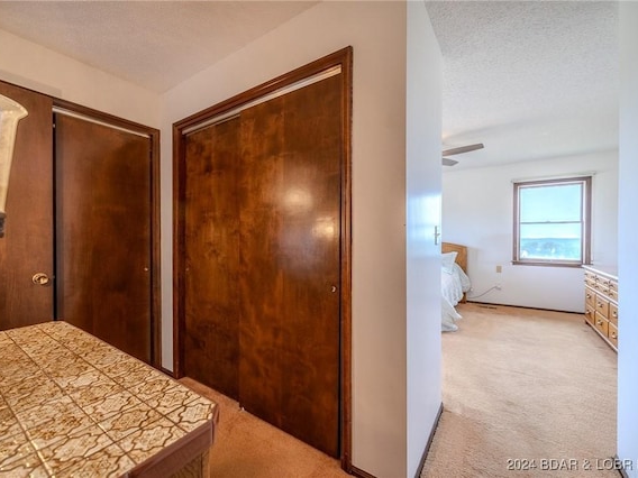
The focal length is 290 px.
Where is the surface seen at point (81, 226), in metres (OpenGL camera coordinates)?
(-1.66, 0.09, -1.93)

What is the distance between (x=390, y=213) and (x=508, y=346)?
277 centimetres

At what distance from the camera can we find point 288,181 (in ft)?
5.26

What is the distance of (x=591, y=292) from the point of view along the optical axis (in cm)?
369

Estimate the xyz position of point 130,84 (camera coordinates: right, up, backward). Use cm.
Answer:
(-149, 122, -220)

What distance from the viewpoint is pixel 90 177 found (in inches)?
77.8

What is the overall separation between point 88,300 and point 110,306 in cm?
16

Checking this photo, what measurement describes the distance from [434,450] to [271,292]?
1237mm

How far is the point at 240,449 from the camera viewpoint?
155 cm

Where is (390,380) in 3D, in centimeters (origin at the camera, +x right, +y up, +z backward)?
(31, -63, -129)

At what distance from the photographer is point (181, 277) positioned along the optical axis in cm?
228

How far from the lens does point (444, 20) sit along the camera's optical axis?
161 cm

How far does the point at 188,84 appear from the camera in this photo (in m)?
2.19

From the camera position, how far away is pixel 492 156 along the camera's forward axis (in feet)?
14.4

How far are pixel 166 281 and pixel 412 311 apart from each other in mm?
1974

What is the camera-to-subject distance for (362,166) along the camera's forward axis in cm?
136

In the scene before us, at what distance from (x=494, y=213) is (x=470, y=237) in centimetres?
54

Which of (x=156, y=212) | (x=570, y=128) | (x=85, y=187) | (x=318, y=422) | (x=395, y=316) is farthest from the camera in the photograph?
(x=570, y=128)

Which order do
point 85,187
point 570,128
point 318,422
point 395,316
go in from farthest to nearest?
1. point 570,128
2. point 85,187
3. point 318,422
4. point 395,316

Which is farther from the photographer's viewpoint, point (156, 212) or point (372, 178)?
point (156, 212)

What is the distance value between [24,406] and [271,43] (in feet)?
6.28

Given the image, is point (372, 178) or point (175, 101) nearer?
point (372, 178)

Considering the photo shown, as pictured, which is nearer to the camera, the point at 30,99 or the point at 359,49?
the point at 359,49
